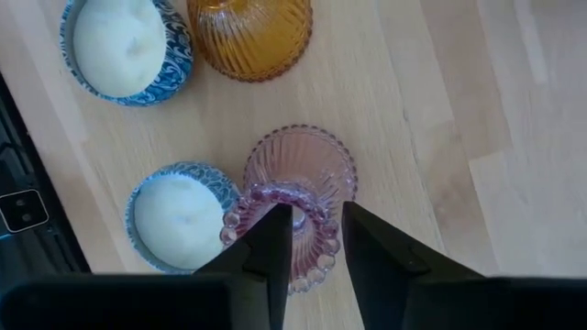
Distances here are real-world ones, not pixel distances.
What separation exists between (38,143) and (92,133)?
0.242 ft

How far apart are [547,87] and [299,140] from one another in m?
0.278

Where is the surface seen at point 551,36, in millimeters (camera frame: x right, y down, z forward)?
(247, -121, 280)

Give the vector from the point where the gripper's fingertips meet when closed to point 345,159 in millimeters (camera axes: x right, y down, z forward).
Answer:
(20, -21, 61)

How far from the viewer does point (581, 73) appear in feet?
0.927

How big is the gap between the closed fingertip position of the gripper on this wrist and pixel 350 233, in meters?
0.018

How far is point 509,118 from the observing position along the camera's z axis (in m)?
0.295

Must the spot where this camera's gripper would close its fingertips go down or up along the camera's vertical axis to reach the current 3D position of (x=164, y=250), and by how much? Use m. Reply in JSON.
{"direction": "down", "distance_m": 0.029}

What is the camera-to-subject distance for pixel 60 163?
35.8cm

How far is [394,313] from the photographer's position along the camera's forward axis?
6.6 centimetres

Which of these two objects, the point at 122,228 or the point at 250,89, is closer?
the point at 250,89

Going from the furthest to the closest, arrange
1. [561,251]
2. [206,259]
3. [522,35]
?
[561,251] → [522,35] → [206,259]

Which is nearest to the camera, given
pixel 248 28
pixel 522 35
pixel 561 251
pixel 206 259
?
pixel 248 28

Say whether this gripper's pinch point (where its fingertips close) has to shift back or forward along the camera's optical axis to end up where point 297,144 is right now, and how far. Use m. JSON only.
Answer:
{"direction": "forward", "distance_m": 0.060}

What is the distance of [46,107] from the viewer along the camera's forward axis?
34.8 cm

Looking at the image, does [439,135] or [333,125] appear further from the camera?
[439,135]

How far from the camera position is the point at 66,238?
36.7 cm

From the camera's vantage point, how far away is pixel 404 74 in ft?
0.980

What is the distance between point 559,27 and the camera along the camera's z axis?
0.279 m

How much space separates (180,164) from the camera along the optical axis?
165 millimetres

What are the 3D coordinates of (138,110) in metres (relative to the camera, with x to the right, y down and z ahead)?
(-0.096, -0.033, 0.186)

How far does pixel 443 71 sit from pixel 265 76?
212mm

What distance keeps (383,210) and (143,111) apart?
16.0cm

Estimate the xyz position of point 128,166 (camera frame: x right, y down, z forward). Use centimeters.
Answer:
(-19.1, 0.3, 34.7)

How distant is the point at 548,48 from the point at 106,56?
0.369 metres

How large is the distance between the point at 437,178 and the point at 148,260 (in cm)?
27.8

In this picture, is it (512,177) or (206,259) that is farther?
(512,177)
